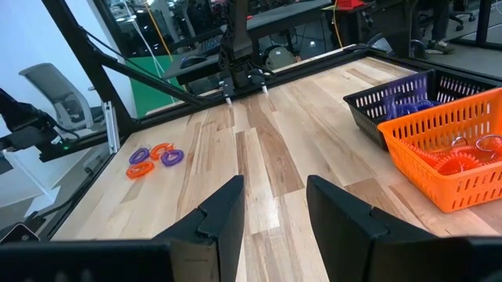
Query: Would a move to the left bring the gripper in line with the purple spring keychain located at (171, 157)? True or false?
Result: True.
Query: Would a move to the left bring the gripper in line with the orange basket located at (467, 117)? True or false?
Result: False.
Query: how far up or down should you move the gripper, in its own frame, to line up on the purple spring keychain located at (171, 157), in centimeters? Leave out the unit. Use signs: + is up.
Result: -15.3
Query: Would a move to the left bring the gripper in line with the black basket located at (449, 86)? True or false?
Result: False.
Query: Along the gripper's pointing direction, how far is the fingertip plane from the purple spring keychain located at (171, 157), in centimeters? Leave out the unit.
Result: 37.5
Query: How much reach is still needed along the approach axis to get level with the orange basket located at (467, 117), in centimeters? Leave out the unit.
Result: 20.0
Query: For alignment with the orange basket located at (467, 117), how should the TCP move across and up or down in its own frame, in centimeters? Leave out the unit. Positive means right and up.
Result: [24.5, -2.4]
